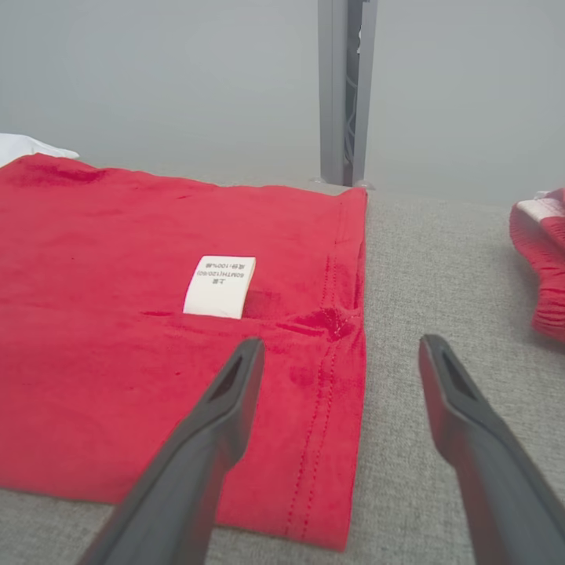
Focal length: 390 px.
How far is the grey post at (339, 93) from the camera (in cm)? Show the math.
True size ~ 7.1 cm
Edges: (319, 93), (370, 93)
Size in pixels = 370 - 319 = 51 px
Distance from the camera = focal length * true size / size in pixels = 390 * 7.1 / 51 = 54.3 cm
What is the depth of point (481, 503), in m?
0.069
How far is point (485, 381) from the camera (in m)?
0.163
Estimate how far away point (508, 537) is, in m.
0.060
